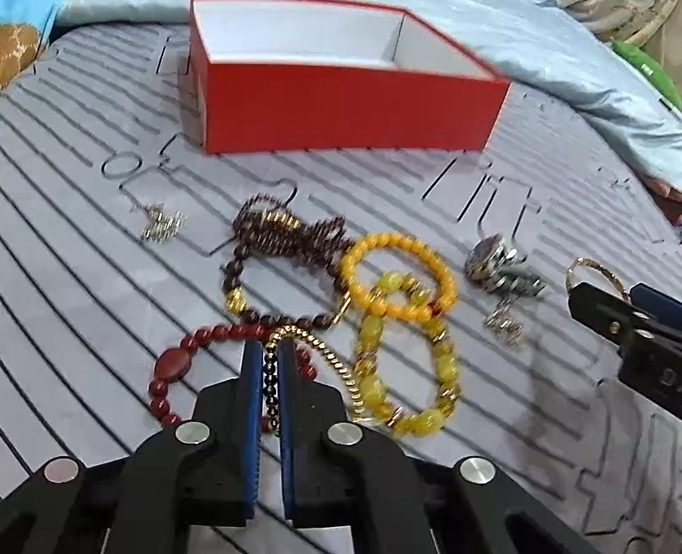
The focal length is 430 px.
Q1. How much more depth does point <32, 46> have than point <59, 464>? Use cm.
A1. Close to 26.0 cm.

Q2. How far is the red box located at <338, 115> away from point <106, 134>? Use cm.
A2. I get 16.0 cm.

Q3. From this vantage point, how far off is point <301, 73>? Use cm.
A3. 23.0 cm or so.

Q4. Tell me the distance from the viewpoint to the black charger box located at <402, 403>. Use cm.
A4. No black charger box in view, so I can't say.

